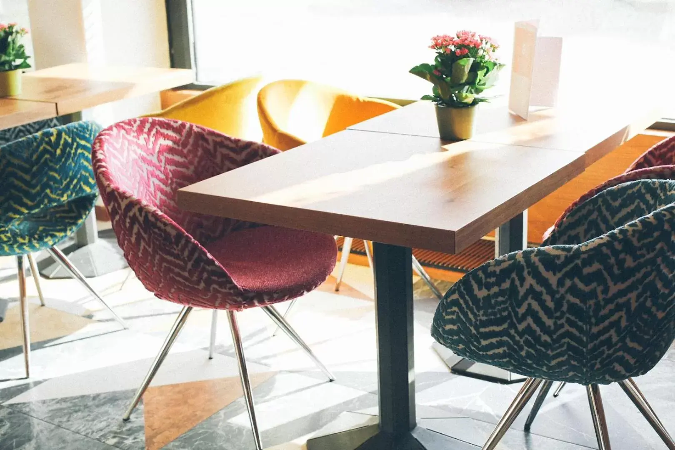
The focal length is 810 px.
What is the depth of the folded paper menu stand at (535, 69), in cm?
260.9
